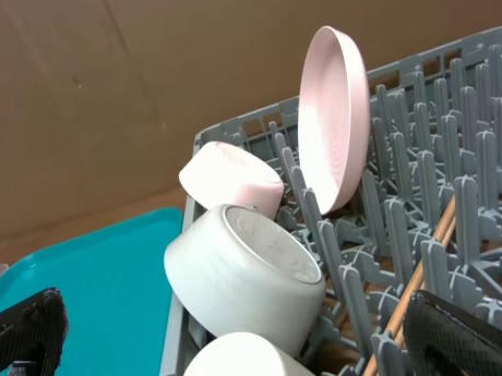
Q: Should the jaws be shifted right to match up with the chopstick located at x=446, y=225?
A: yes
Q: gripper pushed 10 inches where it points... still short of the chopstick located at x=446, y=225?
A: no
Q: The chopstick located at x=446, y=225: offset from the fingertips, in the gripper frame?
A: 7.1 inches right / 3.5 inches down / 7.3 inches forward
